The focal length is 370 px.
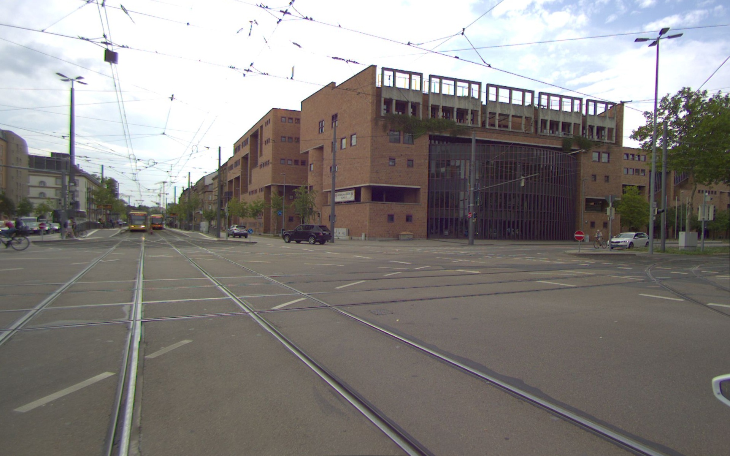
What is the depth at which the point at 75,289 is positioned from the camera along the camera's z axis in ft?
26.9

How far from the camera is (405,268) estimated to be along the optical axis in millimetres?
13447

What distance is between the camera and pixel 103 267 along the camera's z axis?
481 inches

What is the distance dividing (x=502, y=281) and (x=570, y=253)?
1459 cm

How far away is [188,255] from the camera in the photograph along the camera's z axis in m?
17.0

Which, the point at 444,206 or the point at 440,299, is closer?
the point at 440,299

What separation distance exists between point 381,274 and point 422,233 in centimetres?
3617

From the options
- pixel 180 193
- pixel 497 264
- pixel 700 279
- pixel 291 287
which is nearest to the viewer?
pixel 291 287

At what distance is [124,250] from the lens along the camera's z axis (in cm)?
1883

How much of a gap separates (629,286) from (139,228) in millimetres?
63468

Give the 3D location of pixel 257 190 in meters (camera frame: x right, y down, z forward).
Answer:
(-21.18, -7.41, 72.20)

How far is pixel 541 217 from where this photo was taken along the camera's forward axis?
162ft

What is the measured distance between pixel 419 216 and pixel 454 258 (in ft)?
97.0

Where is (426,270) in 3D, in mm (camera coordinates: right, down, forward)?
(2070, 1336, 13110)

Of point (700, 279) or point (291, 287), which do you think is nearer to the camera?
point (291, 287)

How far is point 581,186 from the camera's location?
179ft

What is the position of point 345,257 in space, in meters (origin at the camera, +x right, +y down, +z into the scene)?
(-1.04, 1.19, 17.29)

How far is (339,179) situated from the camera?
50298 mm

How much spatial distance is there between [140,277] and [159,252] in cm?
858

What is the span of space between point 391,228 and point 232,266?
111 feet

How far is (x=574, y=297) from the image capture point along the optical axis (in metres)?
8.38

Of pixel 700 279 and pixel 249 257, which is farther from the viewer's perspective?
pixel 249 257

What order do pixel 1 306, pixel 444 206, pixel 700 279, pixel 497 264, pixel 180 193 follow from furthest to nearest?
pixel 180 193, pixel 444 206, pixel 497 264, pixel 700 279, pixel 1 306
